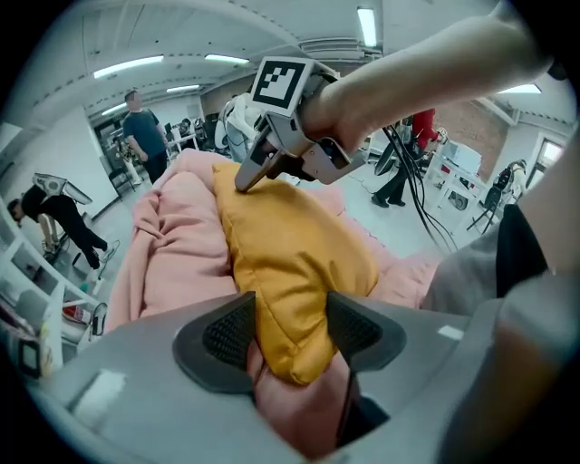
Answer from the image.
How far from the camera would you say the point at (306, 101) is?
Roughly 10.4 cm.
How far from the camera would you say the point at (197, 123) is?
Roughly 298.9 cm.
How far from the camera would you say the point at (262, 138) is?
Roughly 15.3 cm.
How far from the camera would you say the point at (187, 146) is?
Roughly 299.3 cm.
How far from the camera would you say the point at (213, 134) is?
Roughly 230.4 cm.
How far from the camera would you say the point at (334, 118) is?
Roughly 10.6 cm.
